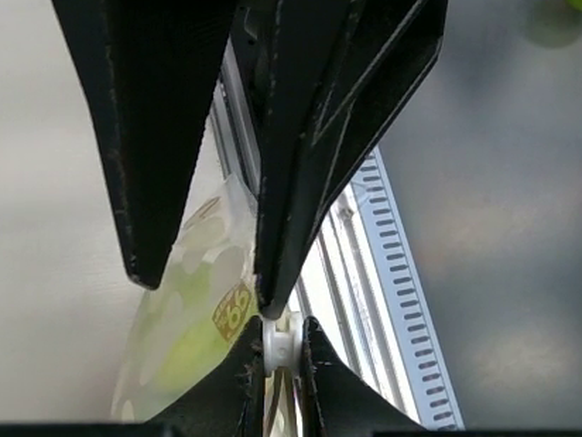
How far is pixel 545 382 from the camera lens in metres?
0.501

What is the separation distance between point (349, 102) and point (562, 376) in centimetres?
49.5

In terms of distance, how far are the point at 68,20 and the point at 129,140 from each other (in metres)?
0.025

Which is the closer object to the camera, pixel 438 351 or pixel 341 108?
pixel 341 108

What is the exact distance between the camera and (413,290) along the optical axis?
0.498m

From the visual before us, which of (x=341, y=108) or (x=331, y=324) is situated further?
(x=331, y=324)

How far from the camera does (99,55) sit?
0.108m

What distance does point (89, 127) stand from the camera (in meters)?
0.473

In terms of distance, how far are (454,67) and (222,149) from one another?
0.929 feet

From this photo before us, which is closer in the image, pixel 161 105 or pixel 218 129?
pixel 161 105

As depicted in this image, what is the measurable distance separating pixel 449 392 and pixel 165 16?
1.420 feet

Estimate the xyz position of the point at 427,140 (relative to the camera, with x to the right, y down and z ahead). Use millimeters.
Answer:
(138, -78, 567)

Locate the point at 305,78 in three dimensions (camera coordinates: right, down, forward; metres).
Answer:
(0.003, -0.024, 0.099)

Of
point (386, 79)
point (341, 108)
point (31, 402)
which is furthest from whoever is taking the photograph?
point (31, 402)

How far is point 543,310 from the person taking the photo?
0.530m

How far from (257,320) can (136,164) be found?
1.98 inches

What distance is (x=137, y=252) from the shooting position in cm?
12.5

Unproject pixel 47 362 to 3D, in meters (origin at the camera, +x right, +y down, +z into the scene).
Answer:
(-0.178, 0.105, 0.394)

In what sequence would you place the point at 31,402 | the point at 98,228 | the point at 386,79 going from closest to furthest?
the point at 386,79 → the point at 31,402 → the point at 98,228

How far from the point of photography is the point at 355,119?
13.2cm

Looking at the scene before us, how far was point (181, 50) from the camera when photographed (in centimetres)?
13.0

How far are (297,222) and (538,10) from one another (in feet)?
2.272

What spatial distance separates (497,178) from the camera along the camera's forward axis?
57.5 cm
